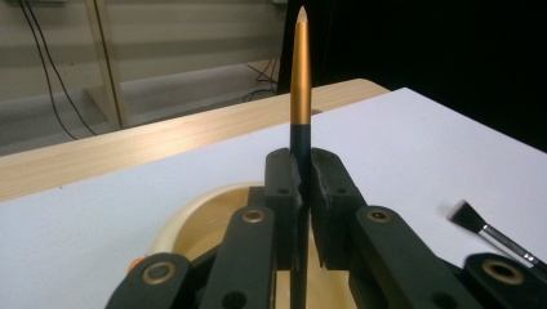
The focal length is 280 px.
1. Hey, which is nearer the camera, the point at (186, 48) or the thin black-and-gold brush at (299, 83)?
the thin black-and-gold brush at (299, 83)
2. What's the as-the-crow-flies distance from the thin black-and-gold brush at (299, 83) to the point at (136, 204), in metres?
about 0.214 metres
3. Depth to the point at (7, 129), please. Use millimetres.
about 1145 millimetres
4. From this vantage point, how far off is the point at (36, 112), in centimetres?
about 118.8 centimetres
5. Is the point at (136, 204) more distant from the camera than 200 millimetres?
yes
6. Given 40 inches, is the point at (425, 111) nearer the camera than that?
yes
